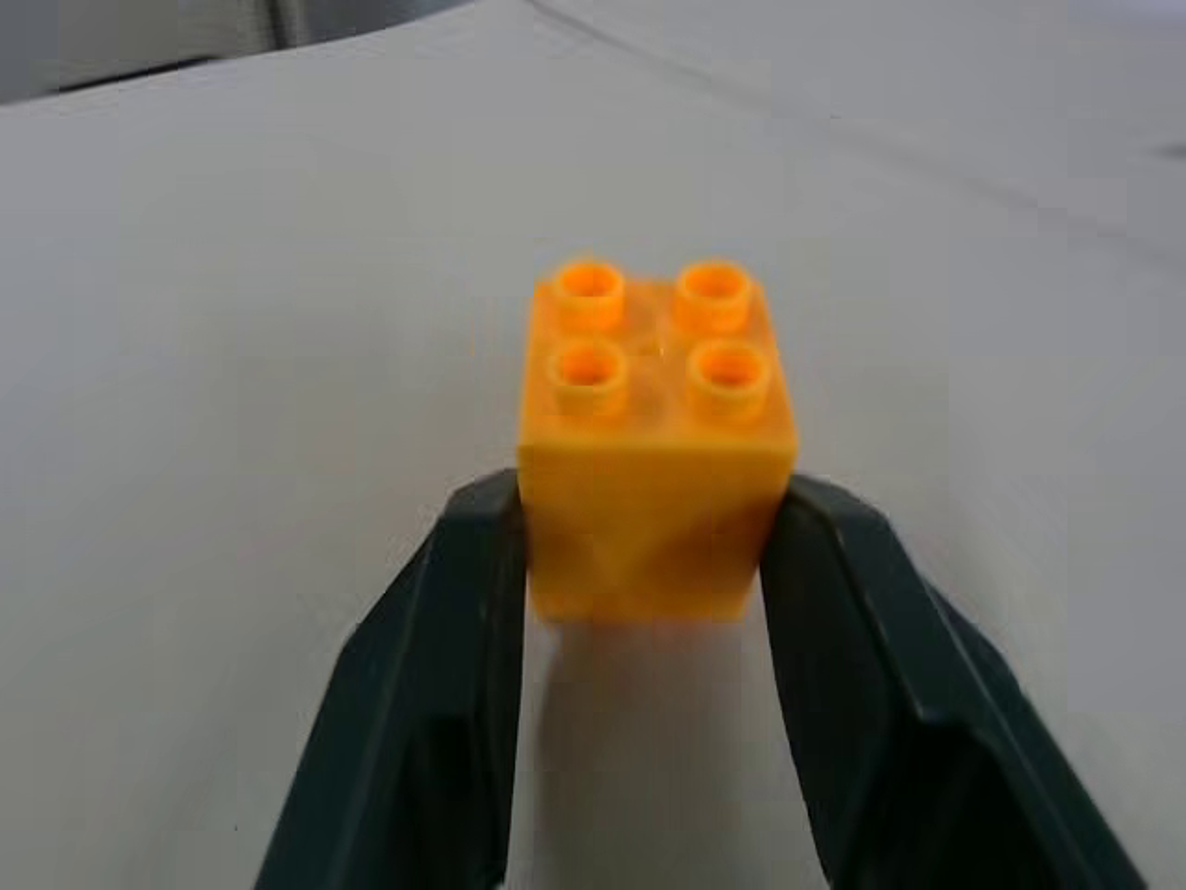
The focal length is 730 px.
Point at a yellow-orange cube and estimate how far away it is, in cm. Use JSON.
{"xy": [656, 425], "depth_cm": 8.1}
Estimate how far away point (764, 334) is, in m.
0.091
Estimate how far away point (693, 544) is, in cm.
9.2
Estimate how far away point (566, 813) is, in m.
0.086
